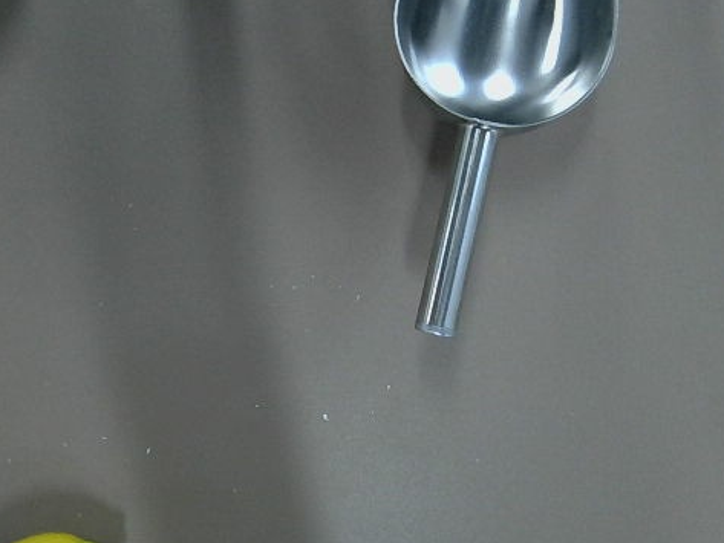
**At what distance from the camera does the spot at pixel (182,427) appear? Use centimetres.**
37.9 centimetres

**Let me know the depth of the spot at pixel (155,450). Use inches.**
15.0 inches

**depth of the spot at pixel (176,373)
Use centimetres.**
37.7 centimetres

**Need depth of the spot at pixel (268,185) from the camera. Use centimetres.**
37.0 centimetres

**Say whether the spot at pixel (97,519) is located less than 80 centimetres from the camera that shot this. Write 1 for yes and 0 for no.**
1

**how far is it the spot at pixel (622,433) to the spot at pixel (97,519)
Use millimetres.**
289 millimetres

